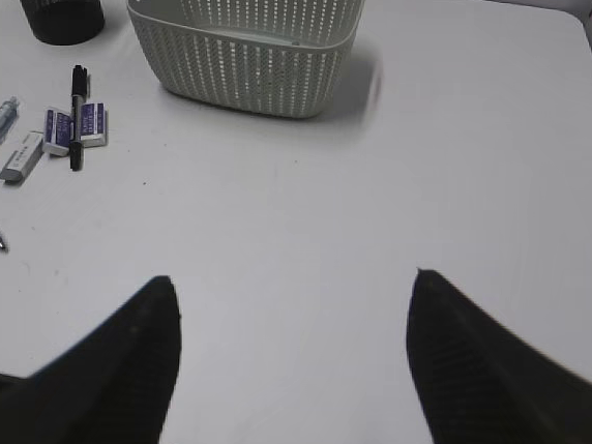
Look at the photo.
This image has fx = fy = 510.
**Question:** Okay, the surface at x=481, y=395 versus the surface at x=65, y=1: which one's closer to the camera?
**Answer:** Between the surface at x=481, y=395 and the surface at x=65, y=1, the lens is nearest to the surface at x=481, y=395.

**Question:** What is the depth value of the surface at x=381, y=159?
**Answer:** The depth of the surface at x=381, y=159 is 460 mm.

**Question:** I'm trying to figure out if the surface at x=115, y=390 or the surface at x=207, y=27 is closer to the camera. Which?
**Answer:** Weighing the surface at x=115, y=390 against the surface at x=207, y=27 for camera distance, the nearer is the surface at x=115, y=390.

